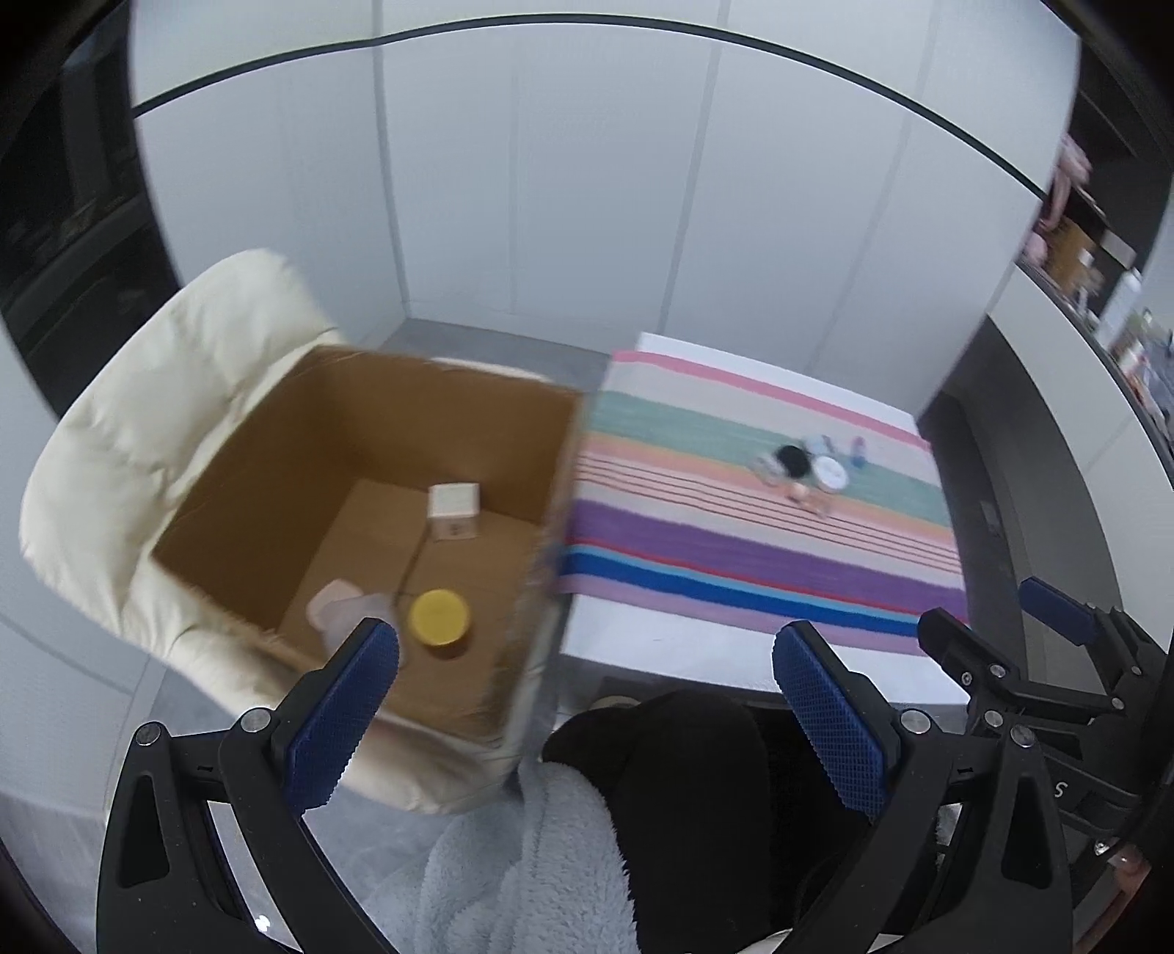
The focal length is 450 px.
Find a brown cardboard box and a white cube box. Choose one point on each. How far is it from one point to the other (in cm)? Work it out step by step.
Brown cardboard box: pixel (315, 492), depth ≈ 46.0 cm
White cube box: pixel (454, 505), depth ≈ 48.0 cm
Gap in the image plane ≈ 17.1 cm
Depth gap = 48.0 - 46.0 = 2.0 cm
Straight-line distance = sqrt(gap in the image plane^2 + depth gap^2) = sqrt(17.1^2 + 2.0^2) = 17.2 cm
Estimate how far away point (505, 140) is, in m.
0.889
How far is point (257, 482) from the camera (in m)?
0.354
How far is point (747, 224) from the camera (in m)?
0.925
